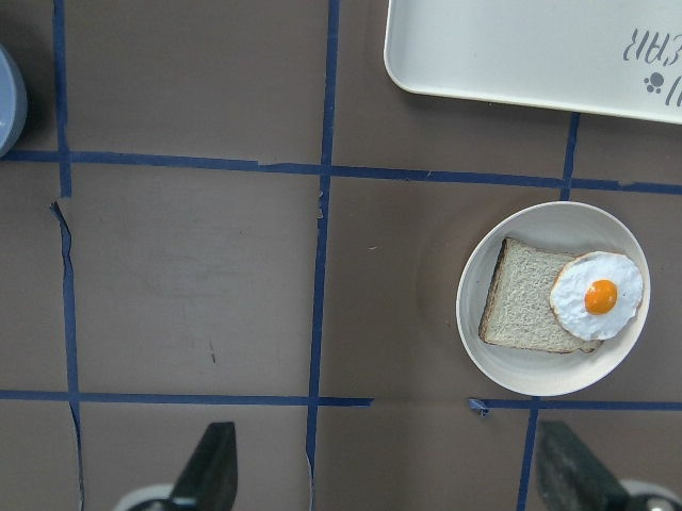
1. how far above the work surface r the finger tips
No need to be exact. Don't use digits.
Thirty-four centimetres.
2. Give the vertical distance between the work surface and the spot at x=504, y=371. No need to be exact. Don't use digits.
Two centimetres.
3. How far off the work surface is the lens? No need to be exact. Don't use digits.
Forty-eight centimetres.
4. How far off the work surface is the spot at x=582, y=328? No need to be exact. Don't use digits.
Three centimetres.
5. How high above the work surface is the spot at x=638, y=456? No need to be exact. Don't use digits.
Zero centimetres.
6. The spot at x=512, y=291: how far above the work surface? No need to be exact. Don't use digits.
Two centimetres.
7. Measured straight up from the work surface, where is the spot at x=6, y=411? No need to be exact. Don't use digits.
Zero centimetres.
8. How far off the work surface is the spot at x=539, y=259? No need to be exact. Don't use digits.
Two centimetres.
